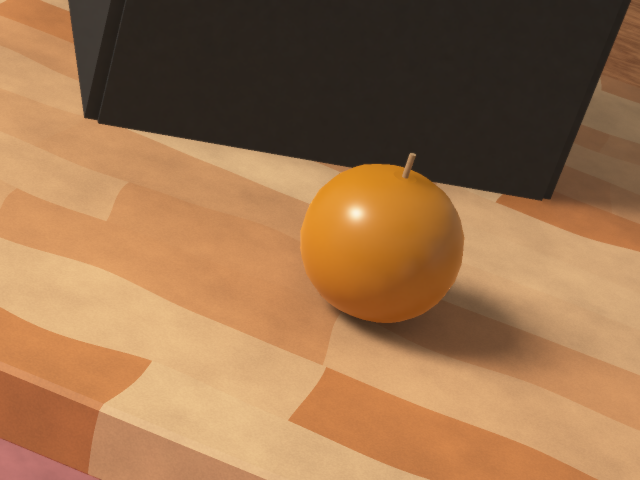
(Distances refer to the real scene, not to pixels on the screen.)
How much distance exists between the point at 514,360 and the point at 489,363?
0.55 inches

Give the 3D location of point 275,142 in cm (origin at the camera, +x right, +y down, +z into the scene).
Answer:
(-2.2, -4.8, 67.3)

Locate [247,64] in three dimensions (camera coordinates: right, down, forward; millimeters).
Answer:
(-35, -84, 650)

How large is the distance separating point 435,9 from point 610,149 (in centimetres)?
21.8

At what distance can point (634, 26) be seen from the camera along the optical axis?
2867mm

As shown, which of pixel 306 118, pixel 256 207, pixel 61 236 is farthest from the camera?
pixel 306 118

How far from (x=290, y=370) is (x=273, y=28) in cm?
20.2

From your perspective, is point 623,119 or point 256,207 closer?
point 256,207

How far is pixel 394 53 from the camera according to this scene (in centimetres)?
66.2

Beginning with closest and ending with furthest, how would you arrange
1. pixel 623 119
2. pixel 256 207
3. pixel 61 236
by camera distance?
pixel 61 236 < pixel 256 207 < pixel 623 119

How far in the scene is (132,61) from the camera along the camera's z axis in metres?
0.637

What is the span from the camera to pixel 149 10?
2.054 ft

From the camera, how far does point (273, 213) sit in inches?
24.33

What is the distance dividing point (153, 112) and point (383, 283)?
0.183 meters

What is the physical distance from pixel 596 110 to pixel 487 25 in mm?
243

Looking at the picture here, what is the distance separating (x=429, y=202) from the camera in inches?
20.89

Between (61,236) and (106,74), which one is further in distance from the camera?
(106,74)

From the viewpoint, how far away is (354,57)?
65.9cm

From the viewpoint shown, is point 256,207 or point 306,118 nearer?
point 256,207

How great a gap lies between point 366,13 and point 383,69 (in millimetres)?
31

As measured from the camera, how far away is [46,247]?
1.752 ft

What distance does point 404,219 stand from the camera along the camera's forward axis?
20.53 inches

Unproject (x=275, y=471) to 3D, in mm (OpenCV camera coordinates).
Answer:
(-15, 76, 450)
